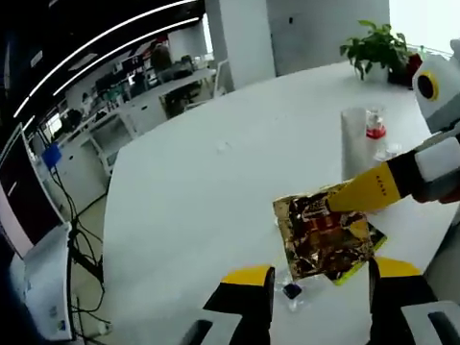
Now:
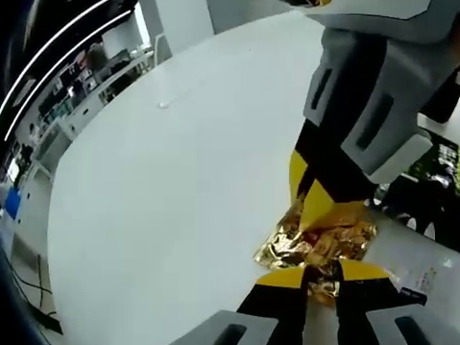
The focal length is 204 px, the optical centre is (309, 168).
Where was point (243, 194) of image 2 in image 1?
[250, 223]
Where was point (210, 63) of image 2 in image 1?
[257, 120]
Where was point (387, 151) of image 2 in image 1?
moved
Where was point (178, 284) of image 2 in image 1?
[209, 252]
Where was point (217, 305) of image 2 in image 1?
[223, 263]
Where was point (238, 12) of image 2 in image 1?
[299, 47]
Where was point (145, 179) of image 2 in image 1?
[202, 199]
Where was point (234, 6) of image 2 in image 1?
[296, 40]
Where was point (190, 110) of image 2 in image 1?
[236, 162]
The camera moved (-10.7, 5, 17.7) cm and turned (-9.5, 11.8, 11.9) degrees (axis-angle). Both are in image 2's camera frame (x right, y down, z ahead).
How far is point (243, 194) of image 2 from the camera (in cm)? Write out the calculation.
Match in image 1: (250, 223)
Lens distortion: small
With the camera's turn undone = (250, 223) rotated by (9.5, -11.8, -11.9) degrees = (214, 207)
Parallax in x = 214 - 243 = -29 px
Pixels from centre = 214 - 309 = -95 px
Depth = (focal length · move right - pixels from centre · move ahead) / parallax = (204 · (-10.7) - (-95) · 17.7) / (-29) = (-2182.8 - (-1681.5)) / (-29) = -501.3 / (-29) = 17.3 cm
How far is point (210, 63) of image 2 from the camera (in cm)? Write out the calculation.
Match in image 1: (257, 120)
Lens distortion: too large to triangulate
Depth ≈ 43.7 cm
